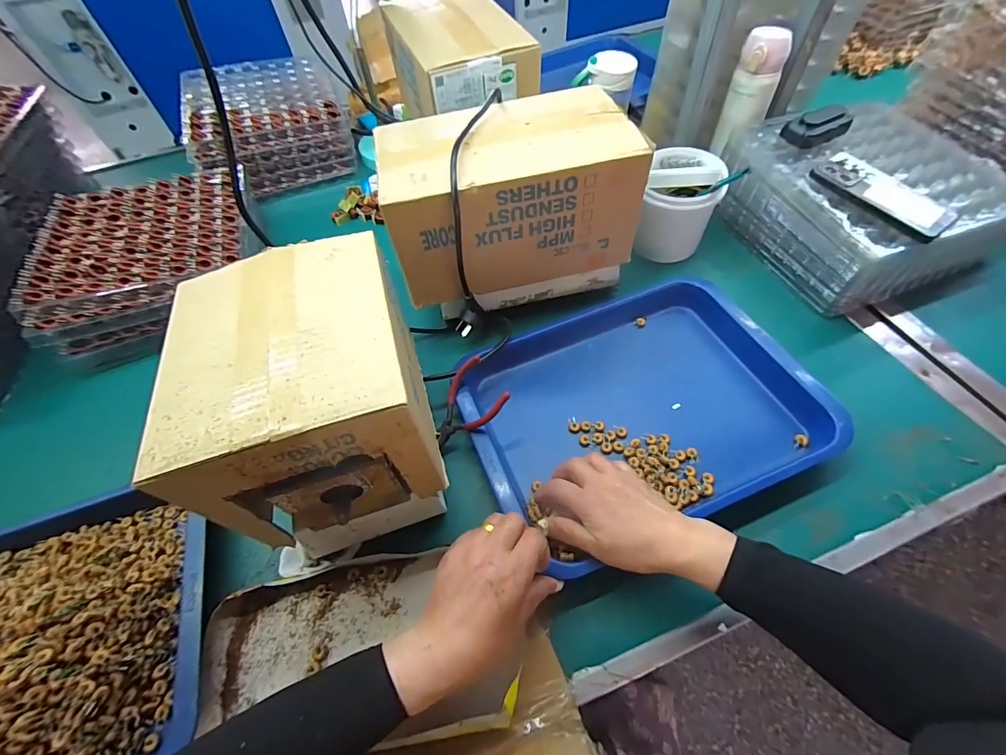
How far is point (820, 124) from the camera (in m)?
0.605
